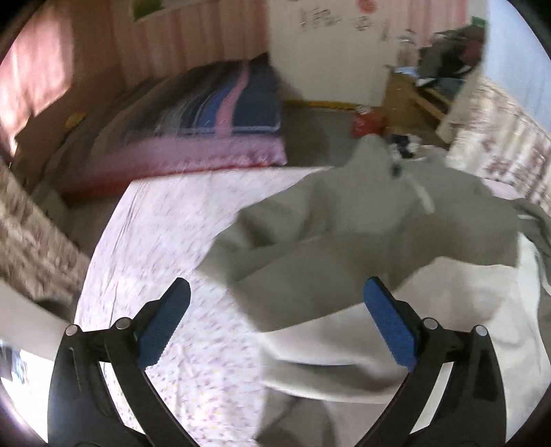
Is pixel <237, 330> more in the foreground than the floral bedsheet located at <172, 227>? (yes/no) Yes.
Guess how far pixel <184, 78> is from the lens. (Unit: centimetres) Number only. 172.9
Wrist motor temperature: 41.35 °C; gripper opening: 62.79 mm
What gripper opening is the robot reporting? 62.79 mm
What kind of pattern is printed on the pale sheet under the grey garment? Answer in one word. Floral
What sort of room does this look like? It looks like a lived-in bedroom.
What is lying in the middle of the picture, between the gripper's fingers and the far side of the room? A crumpled grey garment
